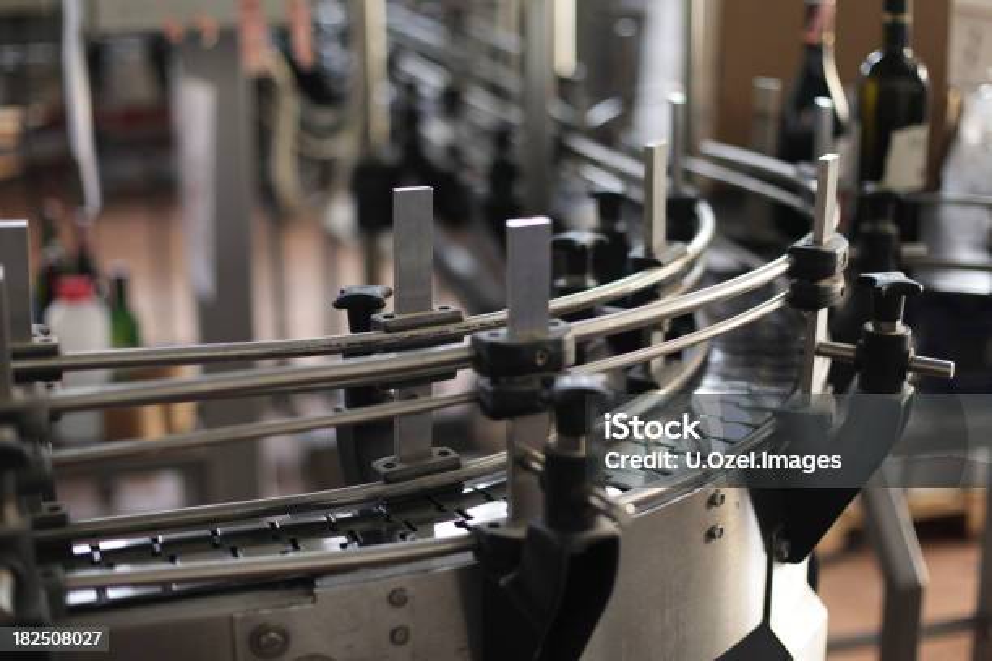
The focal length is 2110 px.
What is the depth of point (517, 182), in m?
3.404
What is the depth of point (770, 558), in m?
1.870
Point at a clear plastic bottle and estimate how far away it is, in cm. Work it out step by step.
Position in the image: (80, 336)
Opposite edges: (76, 276), (83, 441)
Size in the image = sqrt((83 - 76)^2 + (441 - 276)^2) = 165 px
Actual size: about 24.4 cm
Distance from the camera = focal length * actual size / size in the image = 2110 * 24.4 / 165 = 312.0 cm
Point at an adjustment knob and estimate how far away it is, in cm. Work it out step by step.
Position in the image: (577, 404)
Opposite edges: (560, 443), (590, 375)
Size in the image = sqrt((590 - 560)^2 + (443 - 375)^2) = 74 px
Actual size: about 5.5 cm
Distance from the camera = focal length * actual size / size in the image = 2110 * 5.5 / 74 = 156.8 cm
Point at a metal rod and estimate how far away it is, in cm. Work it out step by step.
Position in the image: (370, 336)
Opposite edges: (15, 370), (705, 248)
Size in the image = sqrt((705 - 15)^2 + (370 - 248)^2) = 701 px
Actual size: about 55.3 cm
Distance from the camera = focal length * actual size / size in the image = 2110 * 55.3 / 701 = 166.5 cm
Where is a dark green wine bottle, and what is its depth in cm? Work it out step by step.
Position in the image: (122, 313)
Opposite edges: (115, 269), (127, 347)
Size in the image = sqrt((127 - 115)^2 + (347 - 269)^2) = 79 px
Actual size: about 13.2 cm
Distance from the camera = focal length * actual size / size in the image = 2110 * 13.2 / 79 = 352.6 cm
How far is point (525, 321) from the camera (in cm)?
160.2
